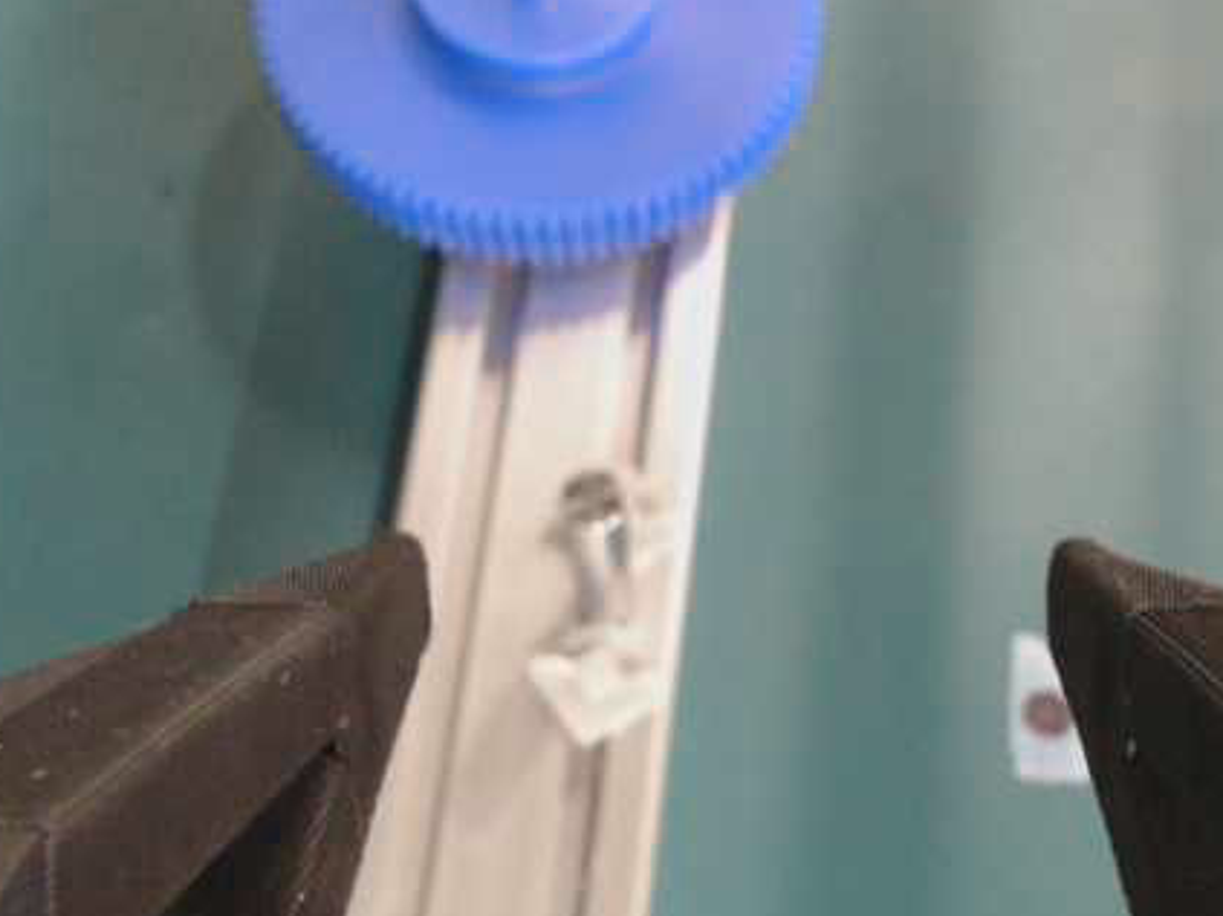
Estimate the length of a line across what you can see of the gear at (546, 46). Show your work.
True span ≈ 11.9 cm
Edges: (261, 46), (819, 46)
Span in pixels = 819 − 261 = 558 px
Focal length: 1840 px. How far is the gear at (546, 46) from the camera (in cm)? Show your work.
Distance = focal length × true span / span in pixels = 1840 × 11.9 / 558 = 39.2 cm
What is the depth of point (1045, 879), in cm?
38.6
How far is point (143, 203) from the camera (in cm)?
43.9
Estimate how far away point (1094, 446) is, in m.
0.426
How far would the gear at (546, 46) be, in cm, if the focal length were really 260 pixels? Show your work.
Distance = focal length × true span / span in pixels = 260 × 11.9 / 558 = 5.5 cm
